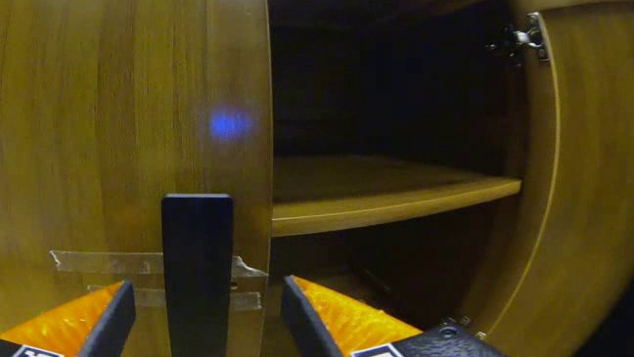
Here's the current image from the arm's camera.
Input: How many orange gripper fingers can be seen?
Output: Two orange gripper fingers can be seen.
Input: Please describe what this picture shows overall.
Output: A gripper is in front of a wooden cabinet whose right door is swung open, showing a dark inside with a shelf. On the left is a closed wooden panel with a black upright handle and strips of clear tape across it.
Input: Find the difference in distance from the camera, point (444, 205) versus point (181, 354). Use centimetres. Just the number.
Output: 6.4
Input: which is deeper point (375, 317) or the dark upright handle at (196, 286)
Output: dark upright handle at (196, 286)
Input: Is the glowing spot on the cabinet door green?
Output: No, the glowing spot on the door is blue.
